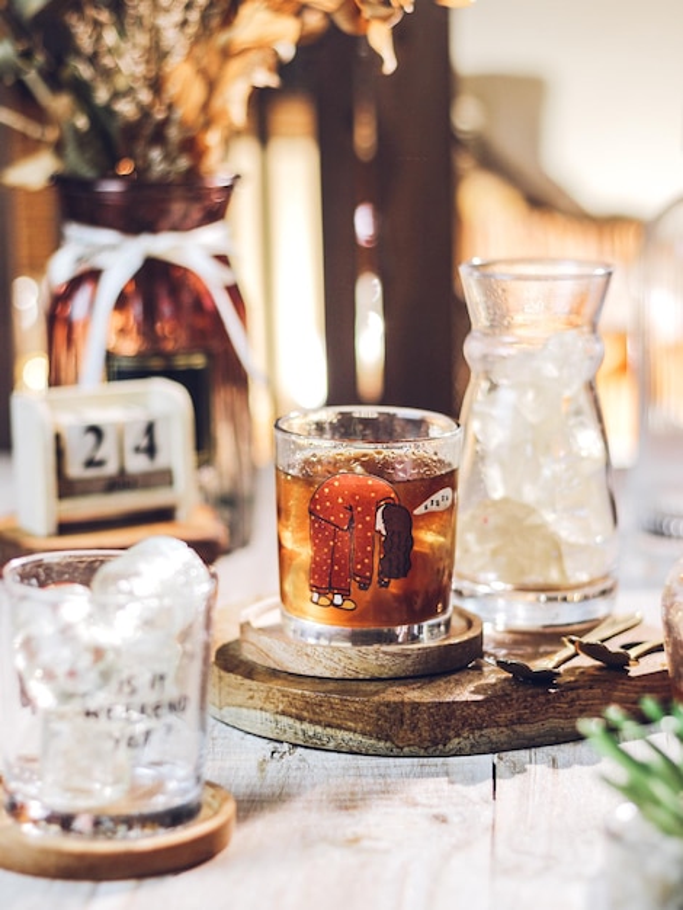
Let me know whether the white ribbon bow on bottle @ (x=128, y=263) exceeds 250 millimetres in width. Nope
Of the round wooden coaster @ (x=356, y=659) and the white ribbon bow on bottle @ (x=128, y=263), which is a longer way from the camera? The white ribbon bow on bottle
how long is the round wooden coaster @ (x=356, y=659) actually, not in the image
Use mm. No need to be exact. Don't use digits. One hundred seven millimetres
Which is the more faraway one, the flower vase @ (x=157, y=314) or the illustrated glass with red print @ (x=365, y=524)? The flower vase
need width of the illustrated glass with red print @ (x=365, y=524)
Use mm. No need to be exact. Don't use digits. Seventy-six millimetres
Report the longest visible dimension of the glass carafe @ (x=534, y=448). Use mm. No need to be exact. Don't use digits. One hundred seventy-two millimetres
How far should the jaws open to grab the flower vase @ (x=157, y=314), in mm? No need to be exact. Don't use digits. One hundred thirteen millimetres
